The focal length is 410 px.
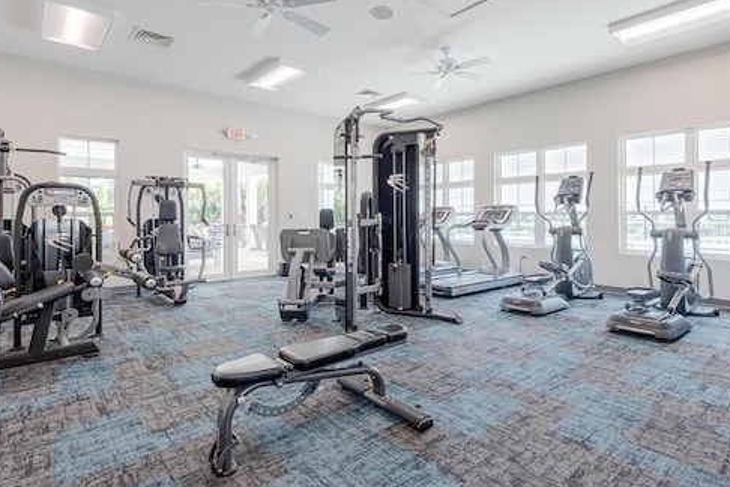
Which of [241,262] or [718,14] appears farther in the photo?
[241,262]

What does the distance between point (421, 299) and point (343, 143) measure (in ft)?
7.92

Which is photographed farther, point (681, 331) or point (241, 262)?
point (241, 262)

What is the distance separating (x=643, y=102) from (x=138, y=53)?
7.34 metres

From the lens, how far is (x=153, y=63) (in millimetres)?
6136

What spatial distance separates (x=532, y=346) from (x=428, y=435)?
1.93 metres

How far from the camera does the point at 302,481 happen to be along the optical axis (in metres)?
2.01

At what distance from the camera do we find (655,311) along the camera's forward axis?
14.0 feet

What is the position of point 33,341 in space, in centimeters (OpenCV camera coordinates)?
(-274, 80, 365)

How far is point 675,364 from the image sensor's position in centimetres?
328

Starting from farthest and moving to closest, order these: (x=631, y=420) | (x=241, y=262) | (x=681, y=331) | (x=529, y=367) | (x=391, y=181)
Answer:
(x=241, y=262), (x=391, y=181), (x=681, y=331), (x=529, y=367), (x=631, y=420)

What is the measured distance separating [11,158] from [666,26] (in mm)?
8764

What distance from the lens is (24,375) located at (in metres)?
3.43

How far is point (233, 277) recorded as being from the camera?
27.1 ft

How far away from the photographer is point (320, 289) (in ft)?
18.2

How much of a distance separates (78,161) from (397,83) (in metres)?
5.19

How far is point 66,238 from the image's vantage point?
4176 millimetres

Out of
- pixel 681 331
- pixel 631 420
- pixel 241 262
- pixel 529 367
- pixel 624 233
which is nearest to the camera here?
pixel 631 420

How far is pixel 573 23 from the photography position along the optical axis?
4.56 metres

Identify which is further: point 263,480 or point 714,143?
point 714,143

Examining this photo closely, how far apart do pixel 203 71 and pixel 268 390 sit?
5.41 meters

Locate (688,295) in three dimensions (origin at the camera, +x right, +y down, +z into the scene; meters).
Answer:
(3.79, 0.60, 4.59)

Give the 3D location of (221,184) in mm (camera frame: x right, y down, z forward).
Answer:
(-2767, -1185, 8144)
